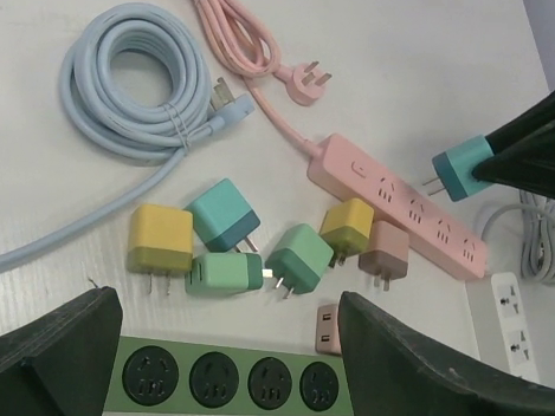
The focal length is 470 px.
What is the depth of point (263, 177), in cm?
40.3
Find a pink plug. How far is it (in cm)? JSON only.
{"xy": [305, 82], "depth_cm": 42.8}
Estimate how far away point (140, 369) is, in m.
0.289
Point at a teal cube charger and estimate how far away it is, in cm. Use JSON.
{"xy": [225, 218], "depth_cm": 34.5}
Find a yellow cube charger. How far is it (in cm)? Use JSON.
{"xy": [346, 229], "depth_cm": 38.7}
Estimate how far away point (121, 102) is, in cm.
30.7
